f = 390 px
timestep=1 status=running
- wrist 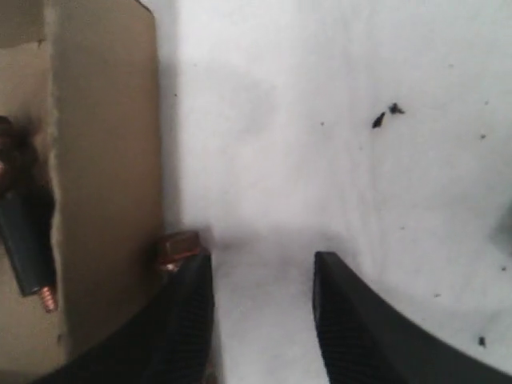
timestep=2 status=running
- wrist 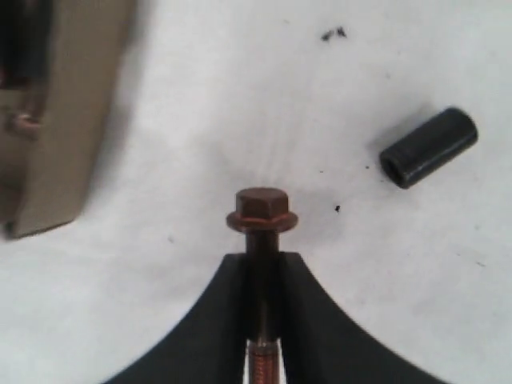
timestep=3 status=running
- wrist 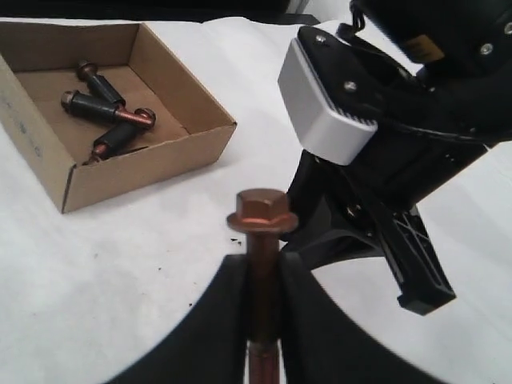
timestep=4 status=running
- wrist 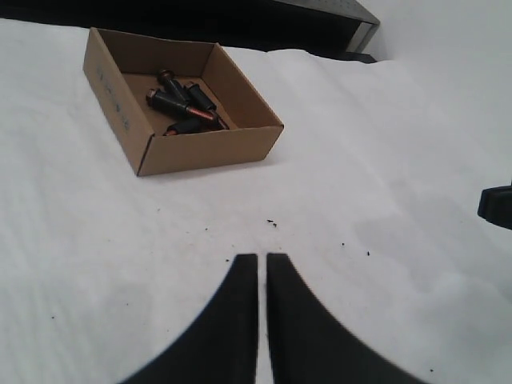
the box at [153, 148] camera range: 32 centimetres
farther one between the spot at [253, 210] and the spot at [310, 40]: The spot at [310, 40]
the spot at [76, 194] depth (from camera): 30 centimetres
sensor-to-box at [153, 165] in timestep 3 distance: 30 centimetres
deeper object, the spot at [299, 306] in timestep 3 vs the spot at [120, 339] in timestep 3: The spot at [120, 339] in timestep 3
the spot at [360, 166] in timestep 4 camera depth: 52 centimetres
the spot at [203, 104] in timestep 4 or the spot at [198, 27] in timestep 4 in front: The spot at [203, 104] in timestep 4
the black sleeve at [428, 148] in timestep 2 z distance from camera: 15 centimetres
